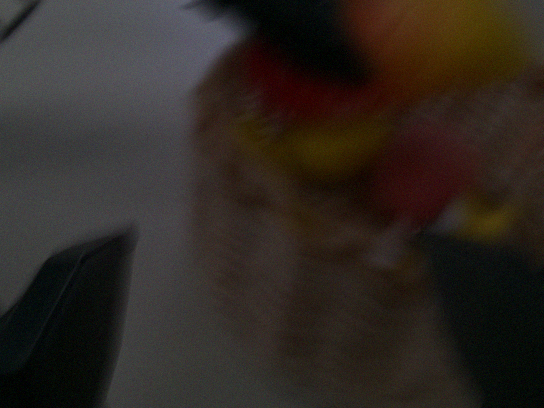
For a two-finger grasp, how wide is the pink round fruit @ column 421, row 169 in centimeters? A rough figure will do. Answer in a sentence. To grasp the pink round fruit @ column 421, row 169, the gripper must open about 5 cm.
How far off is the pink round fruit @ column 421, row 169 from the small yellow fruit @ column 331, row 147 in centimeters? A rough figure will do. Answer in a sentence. The 3D distance between the small yellow fruit @ column 331, row 147 and the pink round fruit @ column 421, row 169 comes to 5 cm.
